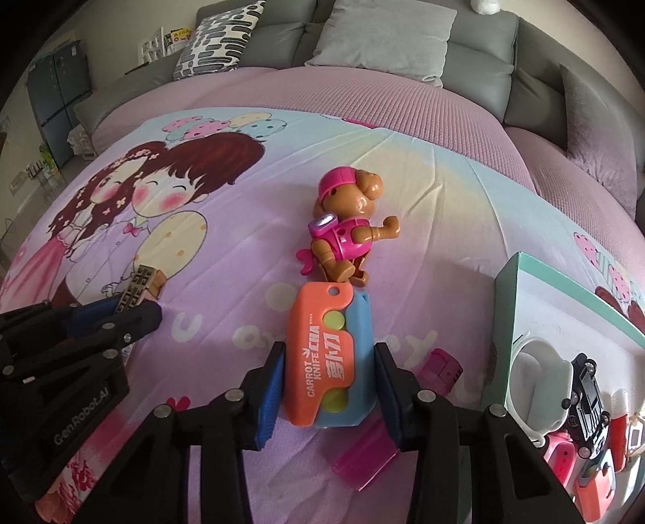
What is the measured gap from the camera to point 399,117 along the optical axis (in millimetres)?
307

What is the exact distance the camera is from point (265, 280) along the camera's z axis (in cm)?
14.1

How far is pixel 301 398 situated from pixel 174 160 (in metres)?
0.268

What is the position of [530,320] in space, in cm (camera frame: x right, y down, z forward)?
(13.7, 2.4, 12.4)

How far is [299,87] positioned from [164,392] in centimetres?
53.7

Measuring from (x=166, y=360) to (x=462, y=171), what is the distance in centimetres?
30.1

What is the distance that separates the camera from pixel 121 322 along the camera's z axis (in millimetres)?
94

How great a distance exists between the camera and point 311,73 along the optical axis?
452 millimetres

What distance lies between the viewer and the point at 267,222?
16.3 centimetres

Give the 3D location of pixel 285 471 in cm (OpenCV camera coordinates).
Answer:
(-1.9, 8.6, 8.9)

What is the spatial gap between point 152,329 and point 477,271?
0.689 ft

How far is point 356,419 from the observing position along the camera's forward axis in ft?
0.312

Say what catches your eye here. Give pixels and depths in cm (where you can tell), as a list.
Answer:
- teal-rimmed tray (520, 290)
- magenta tube (363, 460): 9.1 cm
- orange-and-blue carrot knife toy (326, 355): 10.5 cm

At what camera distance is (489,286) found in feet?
0.462

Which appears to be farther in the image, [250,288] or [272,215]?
[272,215]

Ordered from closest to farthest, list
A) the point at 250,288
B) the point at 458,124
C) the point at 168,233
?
the point at 250,288, the point at 168,233, the point at 458,124

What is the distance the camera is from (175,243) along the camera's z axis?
6.12 inches

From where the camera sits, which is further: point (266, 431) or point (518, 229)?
point (518, 229)
